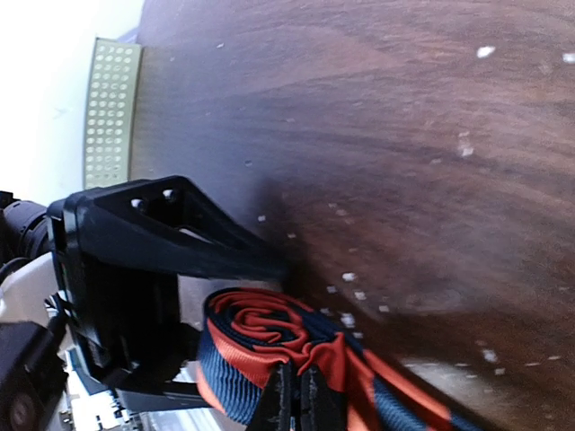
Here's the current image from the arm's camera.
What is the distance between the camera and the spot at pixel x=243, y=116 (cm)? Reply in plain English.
Looks like 14.7 centimeters.
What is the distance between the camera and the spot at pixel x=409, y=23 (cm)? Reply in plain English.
Looks like 7.3 centimeters.
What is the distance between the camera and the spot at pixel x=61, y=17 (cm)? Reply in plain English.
Looks like 42.2 centimeters.
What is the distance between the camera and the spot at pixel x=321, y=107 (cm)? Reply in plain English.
Looks like 10.4 centimeters.
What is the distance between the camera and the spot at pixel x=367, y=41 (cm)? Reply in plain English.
Looks like 8.5 centimeters.
